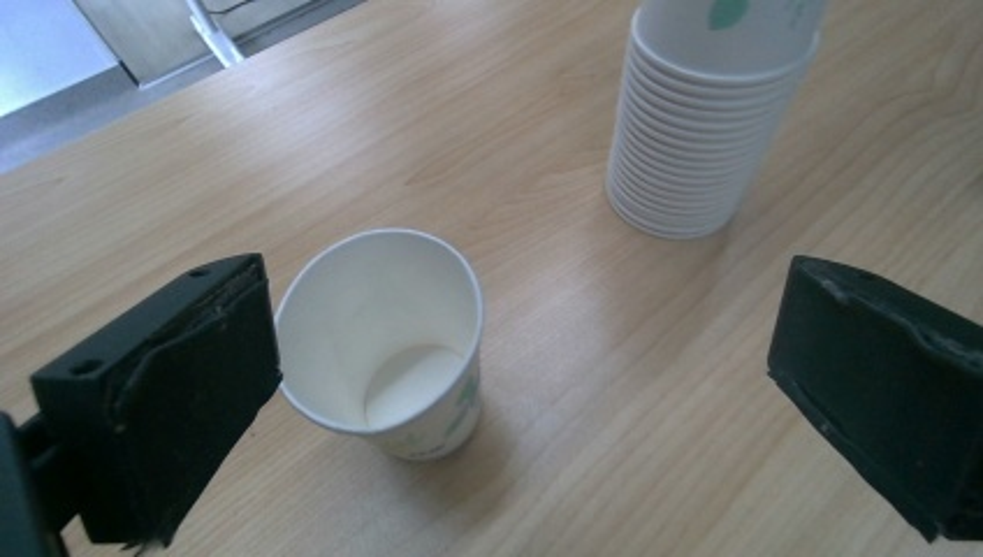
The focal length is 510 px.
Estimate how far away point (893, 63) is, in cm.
33.2
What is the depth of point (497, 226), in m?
0.285
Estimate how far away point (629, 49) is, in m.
0.214
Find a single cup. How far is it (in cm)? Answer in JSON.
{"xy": [388, 342], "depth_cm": 23.9}
